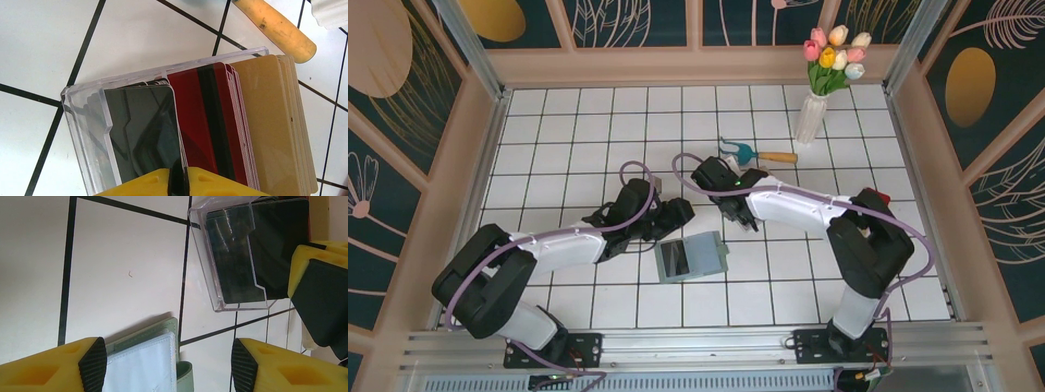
How much up-down offset separates the unfolded card holder near (138, 367) from the TCP's approach line in the tool frame?
(A) down by 2.3 in (B) up by 2.3 in
=> A
How much further along its pointing direction must the tool tip go to reach the level of the unfolded card holder near (138, 367)?
(A) 0.8 in (B) 1.6 in (C) 3.0 in (D) 0.4 in
=> B
Is the unfolded card holder near (138, 367) sitting left or right of the fingertips?
(A) left (B) right
=> A
